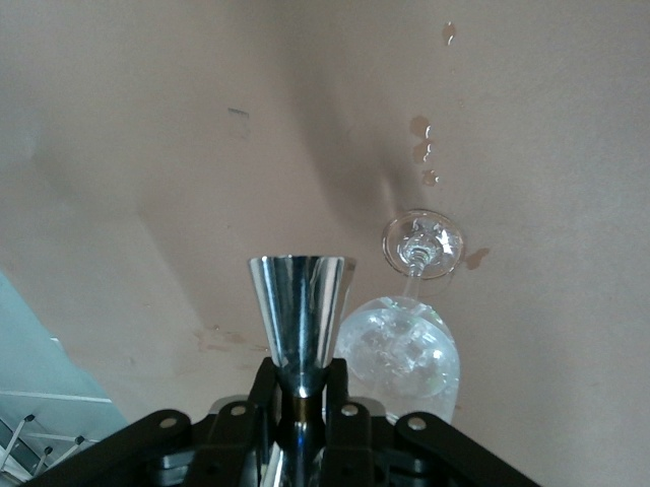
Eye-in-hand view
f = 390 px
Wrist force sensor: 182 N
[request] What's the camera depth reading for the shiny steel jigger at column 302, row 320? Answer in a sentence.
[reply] The z-distance from the camera to the shiny steel jigger at column 302, row 320 is 0.130 metres.
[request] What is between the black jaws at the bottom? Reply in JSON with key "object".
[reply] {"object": "metal jigger"}
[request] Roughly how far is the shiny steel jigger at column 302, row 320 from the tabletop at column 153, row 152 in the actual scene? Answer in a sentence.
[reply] Measured point to point, the shiny steel jigger at column 302, row 320 and the tabletop at column 153, row 152 are 0.323 metres apart.
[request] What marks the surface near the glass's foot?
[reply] Wet drops and small spills
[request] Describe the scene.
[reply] A black gripper holds a shiny double-ended metal jigger above a pale beige surface. Behind it is a clear stemmed glass with a round bowl, and drops of liquid are spilled nearby. A bluish area with some rods shows at the lower left.
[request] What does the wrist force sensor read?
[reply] 182 N
